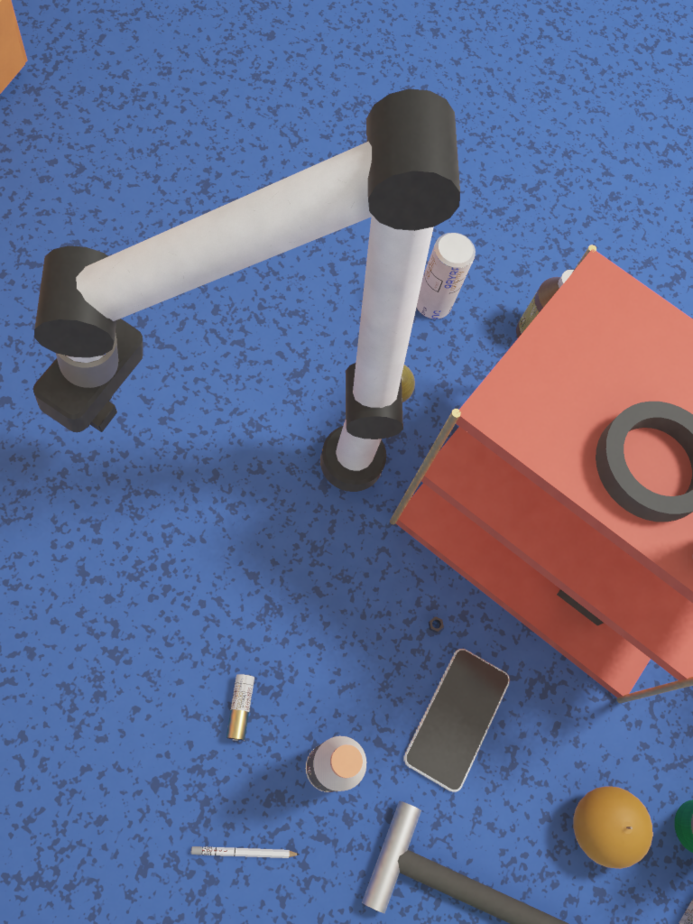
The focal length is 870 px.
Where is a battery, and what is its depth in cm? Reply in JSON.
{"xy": [240, 707], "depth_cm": 97.2}
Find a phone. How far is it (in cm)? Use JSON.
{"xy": [457, 720], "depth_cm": 100.9}
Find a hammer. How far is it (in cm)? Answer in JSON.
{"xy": [438, 877], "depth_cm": 93.0}
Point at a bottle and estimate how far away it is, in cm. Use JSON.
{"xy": [336, 764], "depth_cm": 82.5}
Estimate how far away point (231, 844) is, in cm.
94.0
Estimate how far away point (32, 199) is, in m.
1.20
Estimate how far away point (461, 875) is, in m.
0.94
